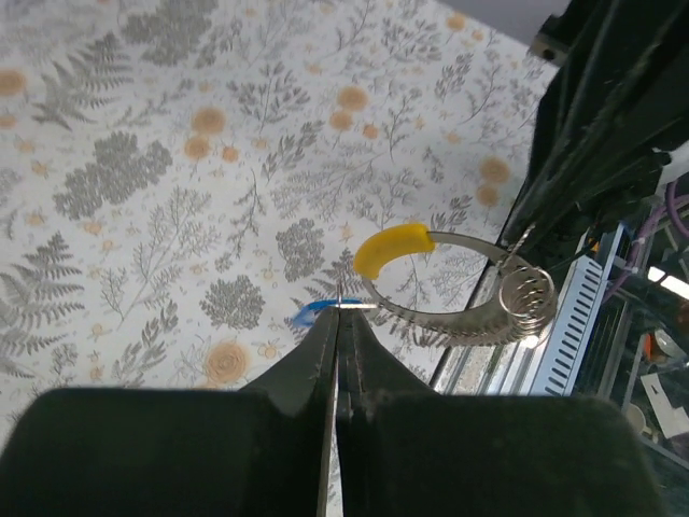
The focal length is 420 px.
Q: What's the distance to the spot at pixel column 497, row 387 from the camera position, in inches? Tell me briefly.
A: Depth: 16.6 inches.
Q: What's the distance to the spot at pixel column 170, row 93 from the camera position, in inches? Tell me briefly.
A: Depth: 20.0 inches.
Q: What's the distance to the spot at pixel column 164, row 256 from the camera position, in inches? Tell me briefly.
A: Depth: 17.0 inches.
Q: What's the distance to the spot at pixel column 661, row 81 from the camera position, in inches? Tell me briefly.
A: Depth: 5.0 inches.
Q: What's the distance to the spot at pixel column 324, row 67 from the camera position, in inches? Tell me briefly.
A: Depth: 21.8 inches.
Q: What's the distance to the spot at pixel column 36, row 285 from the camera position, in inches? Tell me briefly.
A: Depth: 16.0 inches.
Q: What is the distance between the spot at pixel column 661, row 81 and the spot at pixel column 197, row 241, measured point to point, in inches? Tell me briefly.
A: Roughly 16.0 inches in a straight line.
